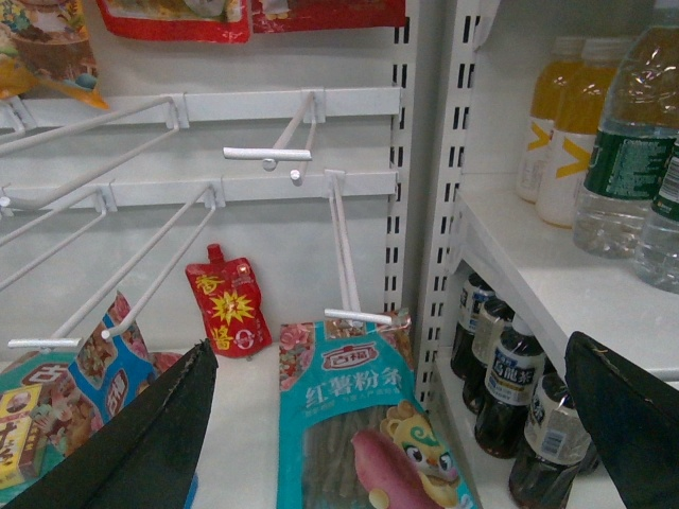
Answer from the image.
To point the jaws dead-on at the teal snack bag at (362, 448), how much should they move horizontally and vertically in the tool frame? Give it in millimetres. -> Right: 5 millimetres / down: 320 millimetres.
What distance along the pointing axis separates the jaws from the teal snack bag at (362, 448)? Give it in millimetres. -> Around 213 millimetres.
